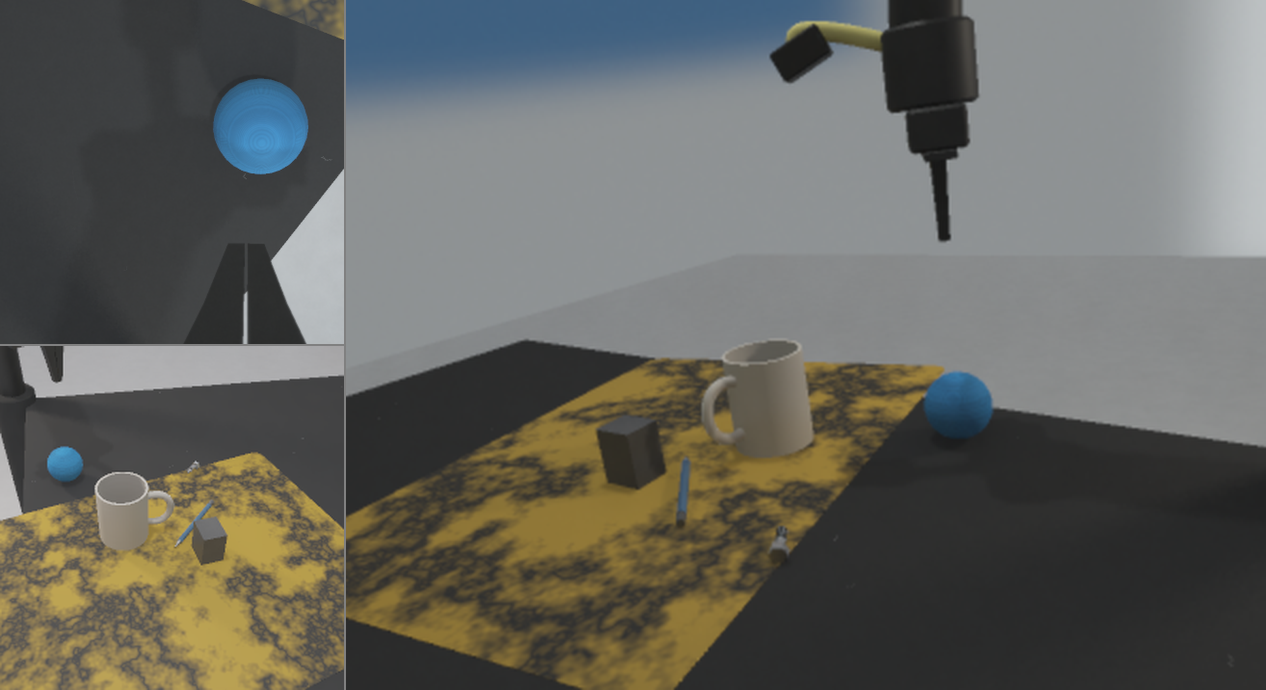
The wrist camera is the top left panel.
**Measure how much further back point (186, 74) is relative to the ball at (260, 126). In mm, please.**
51

**What distance separates point (155, 44) from the camera, in mm?**
306

**Depth reading at point (311, 53), in mm?**
293

**Along the viewing direction, how far away is point (28, 96), in mm?**
332

**So how far away from us is point (169, 149) in this picture, in mm?**
332

**How far away does point (259, 216) sit from the point where this was shot, in mm?**
342

**Depth estimate for point (78, 21), please. In mm, please.**
308

